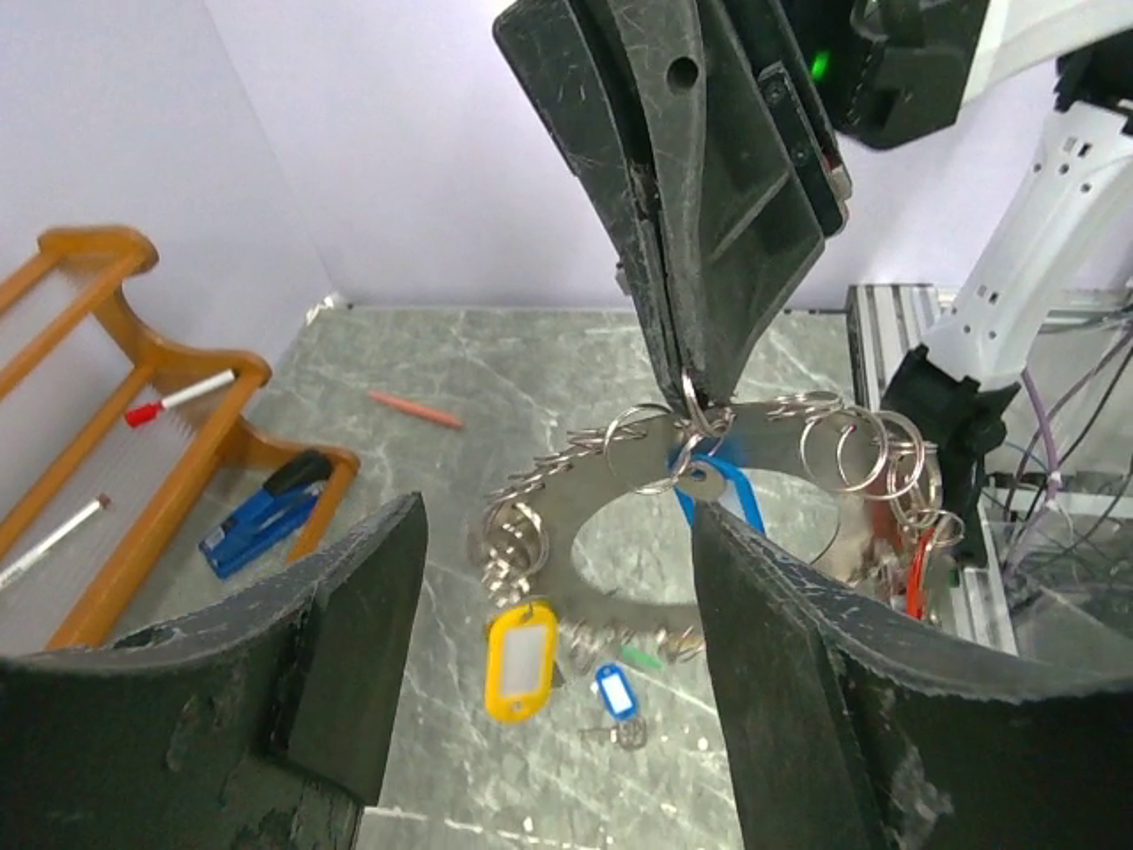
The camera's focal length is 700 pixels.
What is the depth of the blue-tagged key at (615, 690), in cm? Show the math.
Physical size ≈ 4.5 cm
Edge pixels: (605, 667), (629, 720)
Apparent size = sqrt((629 - 605)^2 + (720 - 667)^2) = 58 px
Depth = focal length * physical size / apparent size = 700 * 4.5 / 58 = 54.3 cm
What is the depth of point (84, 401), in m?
0.649
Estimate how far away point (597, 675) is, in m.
0.572
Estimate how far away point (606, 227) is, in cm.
17.8
